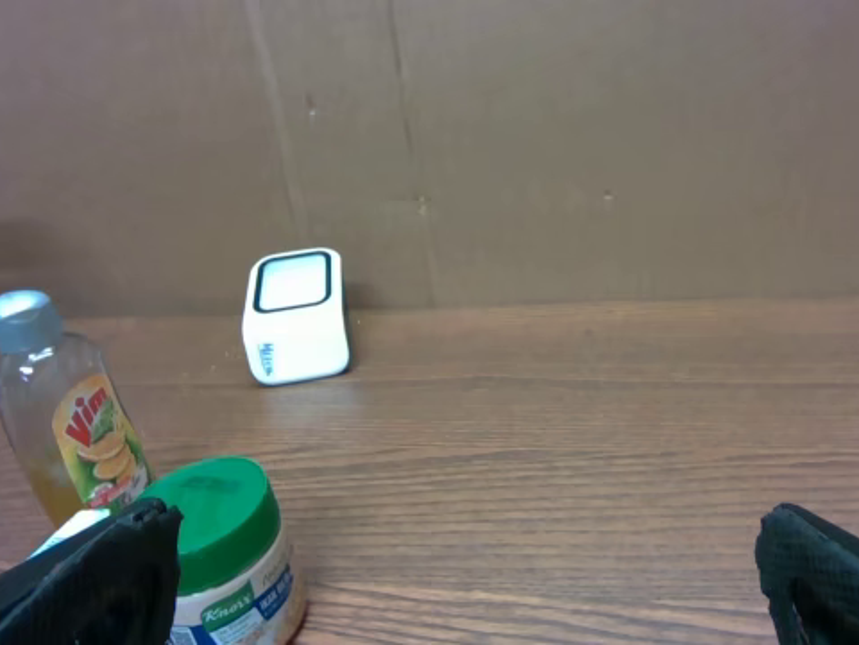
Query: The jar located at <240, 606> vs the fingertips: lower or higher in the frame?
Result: The jar located at <240, 606> is lower in the frame.
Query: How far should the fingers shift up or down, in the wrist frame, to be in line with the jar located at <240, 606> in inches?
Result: 6.0 inches down relative to the gripper axis.
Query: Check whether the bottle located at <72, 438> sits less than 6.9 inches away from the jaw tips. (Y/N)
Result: N
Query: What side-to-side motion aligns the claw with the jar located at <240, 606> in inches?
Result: Around 4.3 inches left.
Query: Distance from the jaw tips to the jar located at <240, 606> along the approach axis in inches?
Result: About 4.3 inches.
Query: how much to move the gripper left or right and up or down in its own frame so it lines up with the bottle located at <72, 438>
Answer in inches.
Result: You'd move 9.2 inches left and 4.9 inches down.
